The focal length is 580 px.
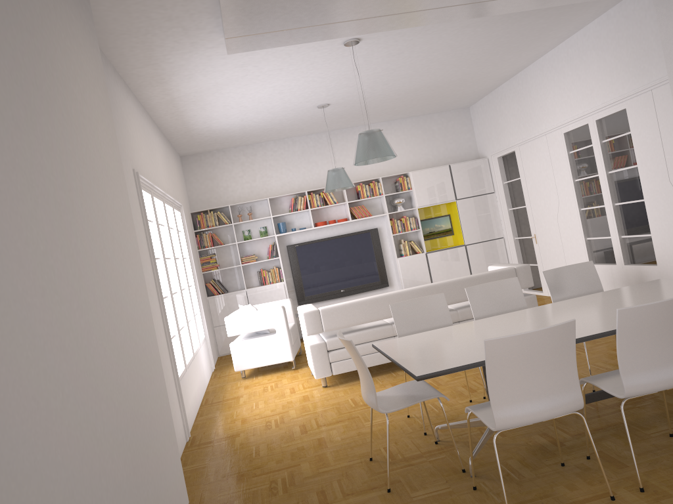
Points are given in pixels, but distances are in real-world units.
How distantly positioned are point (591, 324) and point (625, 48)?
428 cm

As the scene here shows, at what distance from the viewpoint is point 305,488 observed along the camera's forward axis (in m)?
3.75

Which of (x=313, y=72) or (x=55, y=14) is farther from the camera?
(x=313, y=72)

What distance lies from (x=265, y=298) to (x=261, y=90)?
3.99 metres

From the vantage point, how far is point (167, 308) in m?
5.97

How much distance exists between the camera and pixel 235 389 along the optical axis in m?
7.04

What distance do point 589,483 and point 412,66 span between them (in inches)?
217

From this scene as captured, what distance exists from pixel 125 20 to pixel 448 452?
394 centimetres

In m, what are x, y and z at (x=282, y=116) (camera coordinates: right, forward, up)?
(-0.80, 8.66, 1.84)

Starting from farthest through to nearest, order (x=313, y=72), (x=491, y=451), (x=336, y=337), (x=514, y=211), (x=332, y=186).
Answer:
(x=514, y=211), (x=332, y=186), (x=313, y=72), (x=336, y=337), (x=491, y=451)

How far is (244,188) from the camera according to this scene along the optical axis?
10.3 metres

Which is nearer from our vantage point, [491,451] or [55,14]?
[55,14]

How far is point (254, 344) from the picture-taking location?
7467 mm

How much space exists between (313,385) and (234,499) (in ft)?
8.89

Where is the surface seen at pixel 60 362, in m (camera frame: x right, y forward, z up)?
(-0.98, 2.08, -0.44)

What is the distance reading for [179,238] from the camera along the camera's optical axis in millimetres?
7701

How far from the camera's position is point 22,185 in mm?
2042

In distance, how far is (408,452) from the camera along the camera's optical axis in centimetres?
401

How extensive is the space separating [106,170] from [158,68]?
2590mm

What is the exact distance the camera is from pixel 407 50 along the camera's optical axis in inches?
261

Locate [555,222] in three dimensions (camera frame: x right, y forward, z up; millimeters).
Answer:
(3261, 8669, 254)

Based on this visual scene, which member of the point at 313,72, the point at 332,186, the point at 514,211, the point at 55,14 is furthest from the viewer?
the point at 514,211

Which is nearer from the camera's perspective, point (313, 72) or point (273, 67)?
point (273, 67)
